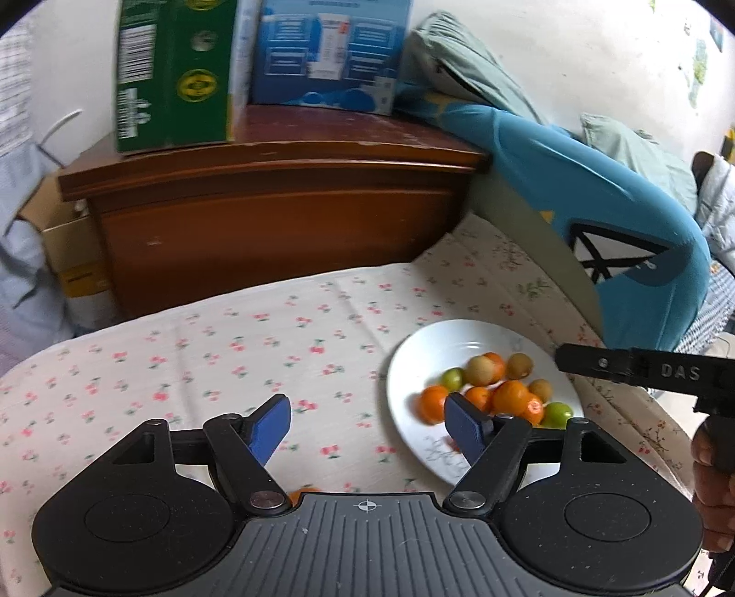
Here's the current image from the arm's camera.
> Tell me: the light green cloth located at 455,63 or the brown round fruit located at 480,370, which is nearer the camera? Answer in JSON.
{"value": "brown round fruit"}
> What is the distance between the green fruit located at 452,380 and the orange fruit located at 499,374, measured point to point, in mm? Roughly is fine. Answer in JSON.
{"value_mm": 49}
